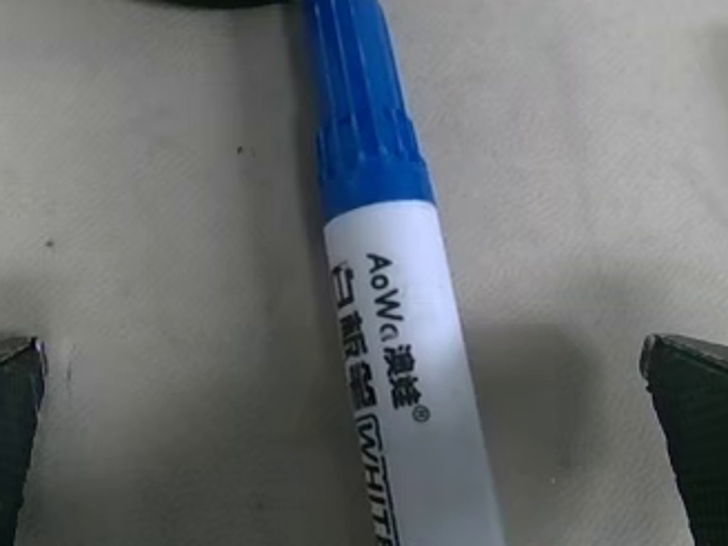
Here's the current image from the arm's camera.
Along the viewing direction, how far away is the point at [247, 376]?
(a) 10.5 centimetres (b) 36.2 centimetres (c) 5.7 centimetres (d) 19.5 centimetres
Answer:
(a)
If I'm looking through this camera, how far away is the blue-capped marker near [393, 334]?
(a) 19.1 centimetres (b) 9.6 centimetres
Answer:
(b)
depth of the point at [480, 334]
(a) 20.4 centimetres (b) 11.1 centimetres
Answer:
(b)
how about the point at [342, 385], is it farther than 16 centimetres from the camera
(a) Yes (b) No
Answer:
(b)
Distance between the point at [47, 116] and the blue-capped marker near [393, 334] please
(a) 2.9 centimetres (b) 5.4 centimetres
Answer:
(b)
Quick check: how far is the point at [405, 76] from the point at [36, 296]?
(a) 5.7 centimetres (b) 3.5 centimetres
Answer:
(a)
